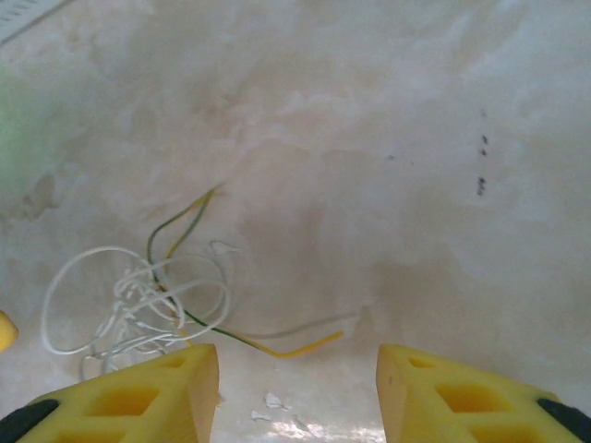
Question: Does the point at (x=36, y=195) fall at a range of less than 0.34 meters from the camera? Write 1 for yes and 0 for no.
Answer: 1

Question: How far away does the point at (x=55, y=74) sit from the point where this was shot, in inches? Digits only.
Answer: 9.7

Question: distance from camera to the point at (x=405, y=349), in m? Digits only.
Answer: 0.087

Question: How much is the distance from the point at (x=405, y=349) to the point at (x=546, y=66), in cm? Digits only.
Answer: 10.2

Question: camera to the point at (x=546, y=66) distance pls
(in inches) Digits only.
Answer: 4.6

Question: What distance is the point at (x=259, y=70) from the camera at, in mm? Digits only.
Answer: 168

